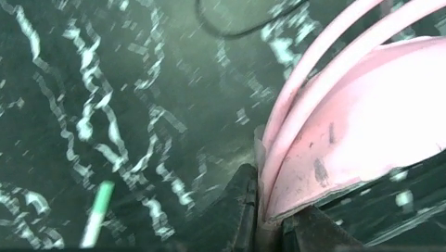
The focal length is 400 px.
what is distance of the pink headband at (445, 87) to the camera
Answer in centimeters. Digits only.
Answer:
9.5
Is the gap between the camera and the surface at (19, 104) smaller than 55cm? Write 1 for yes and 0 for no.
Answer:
1
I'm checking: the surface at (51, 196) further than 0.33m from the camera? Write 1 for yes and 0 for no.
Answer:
1
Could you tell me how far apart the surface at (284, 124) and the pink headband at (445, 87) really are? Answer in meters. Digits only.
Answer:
0.043
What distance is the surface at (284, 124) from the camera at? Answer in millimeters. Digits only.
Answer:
112
